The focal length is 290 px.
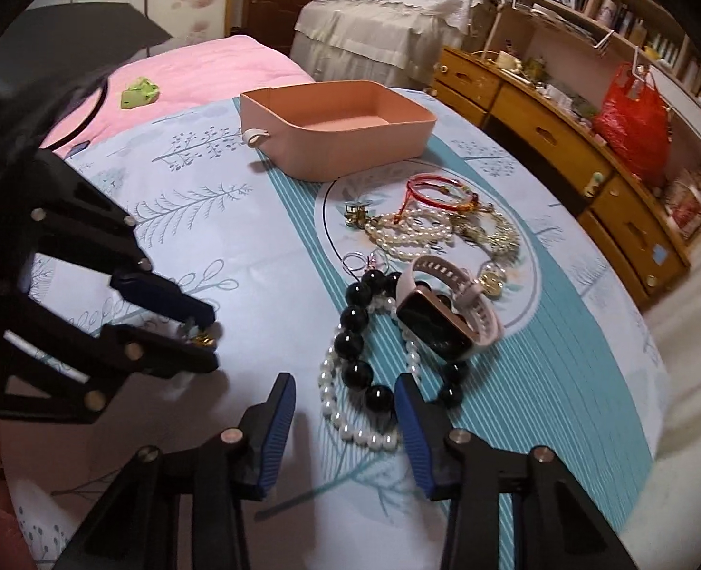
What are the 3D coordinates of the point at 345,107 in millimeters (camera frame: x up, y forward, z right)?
(226, 320, -5)

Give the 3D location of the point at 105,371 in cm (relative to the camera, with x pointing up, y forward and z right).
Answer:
(-2.9, 7.4, -8.9)

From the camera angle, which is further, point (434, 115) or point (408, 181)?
point (434, 115)

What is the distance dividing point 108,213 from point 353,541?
0.199 m

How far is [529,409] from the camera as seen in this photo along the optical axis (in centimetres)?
15.1

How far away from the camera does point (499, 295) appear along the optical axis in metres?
0.199

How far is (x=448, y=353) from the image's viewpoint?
14.4 centimetres

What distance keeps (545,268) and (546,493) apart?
9.48 inches

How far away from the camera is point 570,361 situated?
178 millimetres

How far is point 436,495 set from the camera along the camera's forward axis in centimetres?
5.7

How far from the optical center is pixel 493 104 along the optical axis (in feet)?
2.680

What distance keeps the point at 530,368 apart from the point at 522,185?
0.261 m

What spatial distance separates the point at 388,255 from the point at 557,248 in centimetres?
20.8

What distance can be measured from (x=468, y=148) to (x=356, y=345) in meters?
0.335

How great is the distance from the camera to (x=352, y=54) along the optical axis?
1214 mm

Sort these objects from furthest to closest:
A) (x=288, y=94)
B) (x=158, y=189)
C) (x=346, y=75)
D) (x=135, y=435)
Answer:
(x=346, y=75) > (x=288, y=94) > (x=158, y=189) > (x=135, y=435)

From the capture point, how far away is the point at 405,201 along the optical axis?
224mm

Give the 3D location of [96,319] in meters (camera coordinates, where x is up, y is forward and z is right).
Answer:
(-0.019, 0.133, -0.164)

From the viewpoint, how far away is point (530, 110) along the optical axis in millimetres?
694

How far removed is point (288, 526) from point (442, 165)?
1.108 ft

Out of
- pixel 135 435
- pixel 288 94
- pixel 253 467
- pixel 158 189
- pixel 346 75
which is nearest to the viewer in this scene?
pixel 253 467

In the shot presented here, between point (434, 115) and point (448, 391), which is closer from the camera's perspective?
point (448, 391)

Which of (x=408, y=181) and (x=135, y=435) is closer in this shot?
(x=135, y=435)
